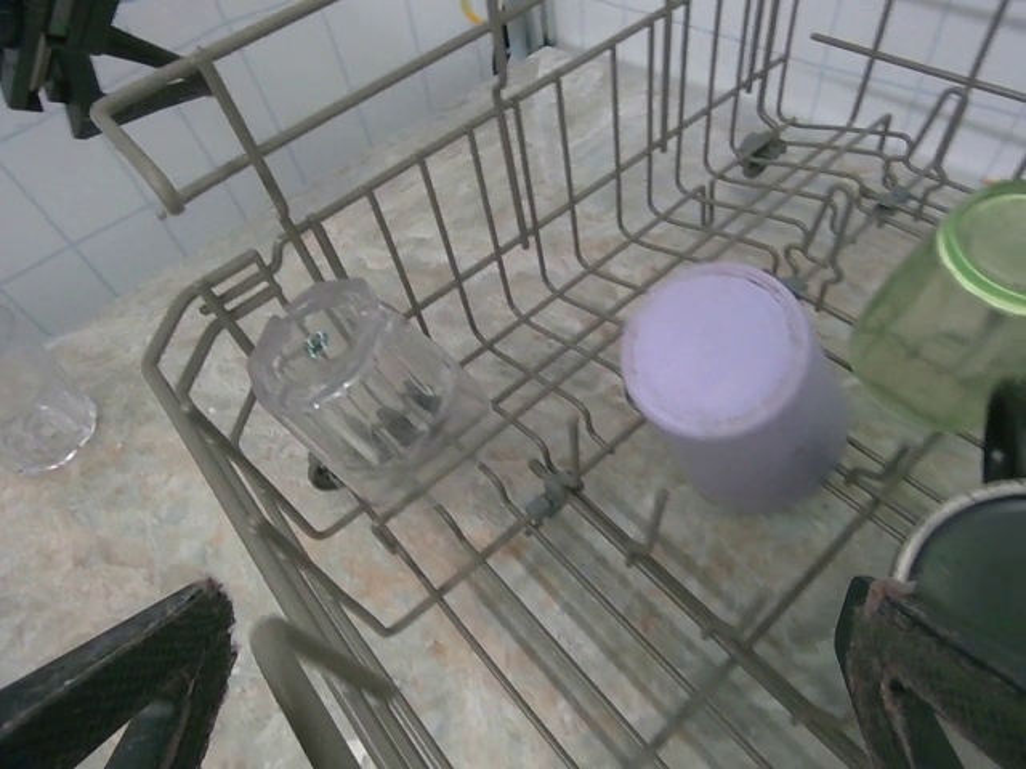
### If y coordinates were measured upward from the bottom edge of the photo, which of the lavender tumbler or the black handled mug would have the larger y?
the lavender tumbler

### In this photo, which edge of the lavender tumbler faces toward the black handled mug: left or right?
right

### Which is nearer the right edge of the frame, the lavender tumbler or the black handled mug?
the black handled mug

